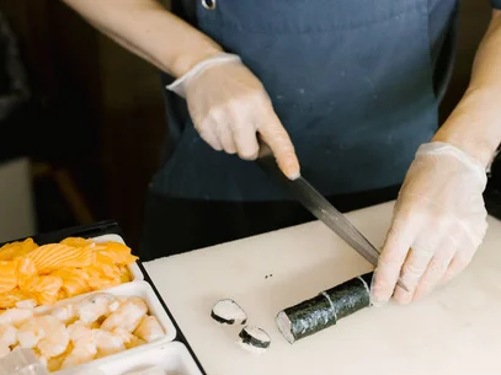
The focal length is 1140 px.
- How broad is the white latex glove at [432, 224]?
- 0.093 m
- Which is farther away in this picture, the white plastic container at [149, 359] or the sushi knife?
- the sushi knife
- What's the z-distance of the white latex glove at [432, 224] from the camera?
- 1.149 m
